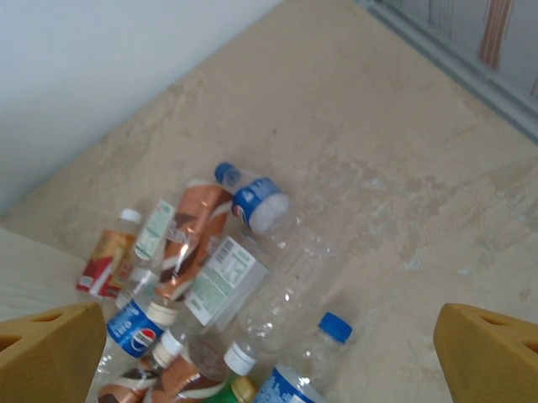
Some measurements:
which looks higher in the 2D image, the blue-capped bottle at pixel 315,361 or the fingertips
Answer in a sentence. The fingertips are higher in the 2D image.
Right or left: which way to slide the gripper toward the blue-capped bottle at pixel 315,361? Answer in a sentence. To center on the blue-capped bottle at pixel 315,361, the arm must translate right.
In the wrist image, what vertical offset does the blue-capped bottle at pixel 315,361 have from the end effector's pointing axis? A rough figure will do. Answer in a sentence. In the eye-in-hand camera, the up/down gap between the gripper's aim and the blue-capped bottle at pixel 315,361 is 23 cm down.
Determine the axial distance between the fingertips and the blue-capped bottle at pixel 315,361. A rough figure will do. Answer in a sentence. The approach depth from the fingertips to the blue-capped bottle at pixel 315,361 is about 16 cm.
